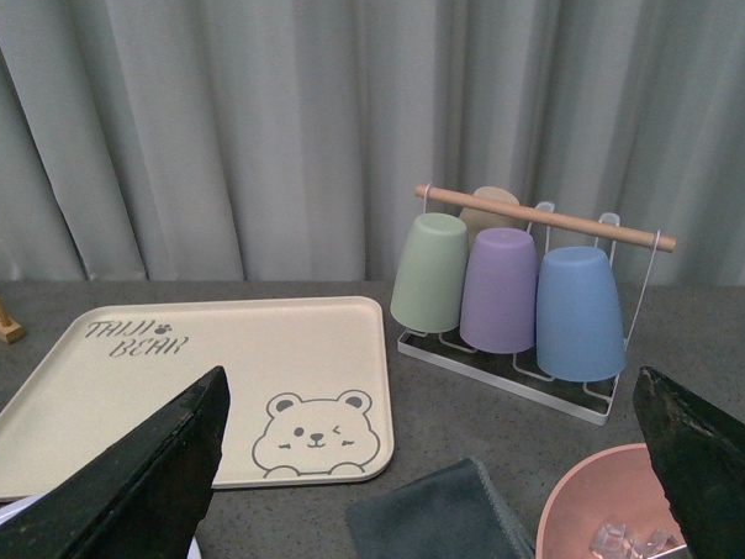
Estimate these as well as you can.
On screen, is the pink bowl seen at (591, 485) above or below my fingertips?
Below.
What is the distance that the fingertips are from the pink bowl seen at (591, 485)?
0.286 m.
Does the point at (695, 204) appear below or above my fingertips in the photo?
Above.
